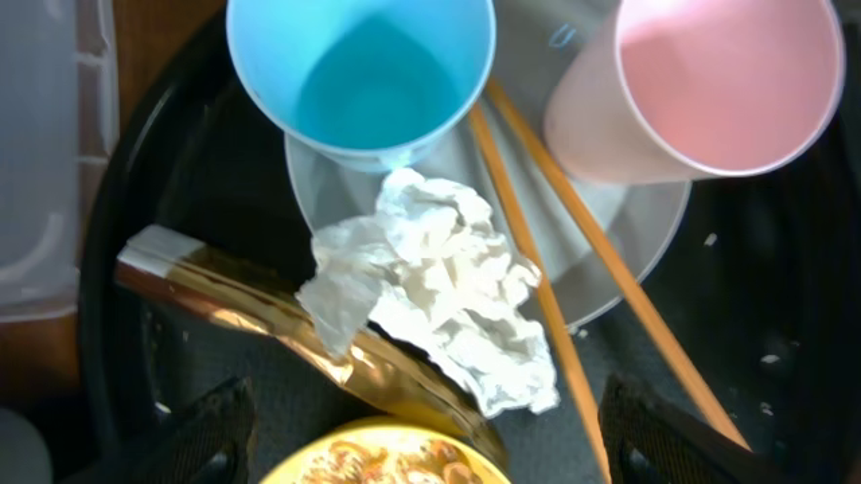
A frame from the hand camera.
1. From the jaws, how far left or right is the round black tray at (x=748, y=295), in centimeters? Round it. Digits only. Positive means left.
-16
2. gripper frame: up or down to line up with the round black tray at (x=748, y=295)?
down
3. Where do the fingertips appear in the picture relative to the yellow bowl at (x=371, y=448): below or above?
above
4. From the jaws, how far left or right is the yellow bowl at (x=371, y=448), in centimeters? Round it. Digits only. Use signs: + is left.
3
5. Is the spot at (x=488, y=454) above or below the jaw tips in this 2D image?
below
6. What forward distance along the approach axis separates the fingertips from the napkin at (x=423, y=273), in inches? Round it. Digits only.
3
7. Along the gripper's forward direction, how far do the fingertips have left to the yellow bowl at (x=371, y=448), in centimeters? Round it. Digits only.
6
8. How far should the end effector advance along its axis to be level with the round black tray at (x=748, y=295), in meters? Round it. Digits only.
0.12
